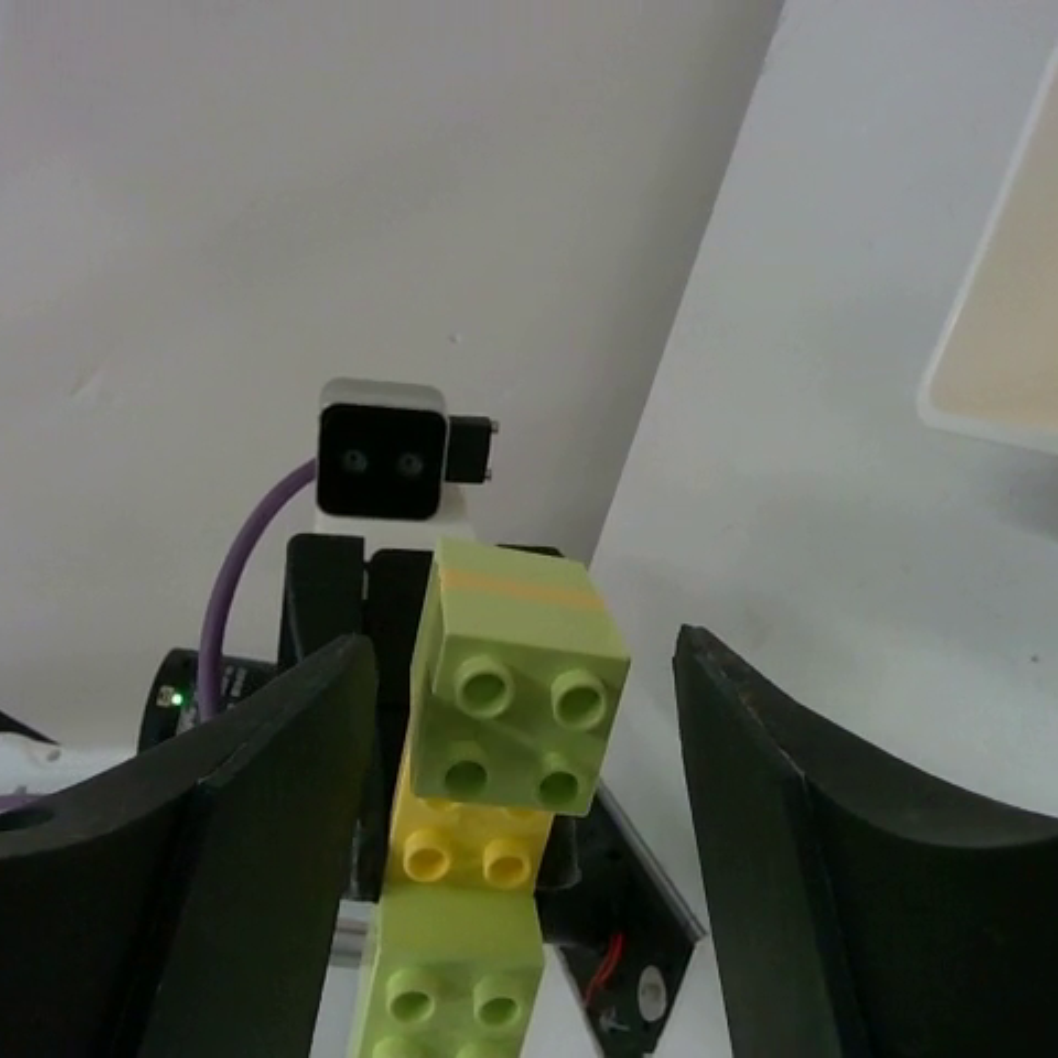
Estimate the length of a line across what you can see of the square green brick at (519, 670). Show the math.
Actual span ≈ 4.8 cm
Endpoints: (493, 806), (542, 555)
Span in the image = √((542 − 493)² + (806 − 555)²) = 256 px
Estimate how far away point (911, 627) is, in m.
0.40
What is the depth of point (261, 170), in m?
0.69
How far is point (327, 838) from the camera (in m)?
0.12
